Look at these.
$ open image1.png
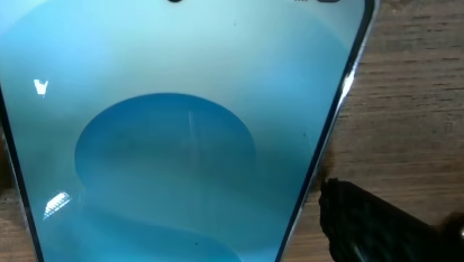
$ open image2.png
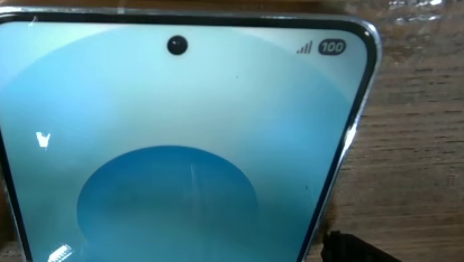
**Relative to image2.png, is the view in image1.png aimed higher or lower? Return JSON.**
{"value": "lower"}

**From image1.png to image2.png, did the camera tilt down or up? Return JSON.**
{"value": "up"}

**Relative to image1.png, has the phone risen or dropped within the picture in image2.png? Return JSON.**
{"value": "dropped"}

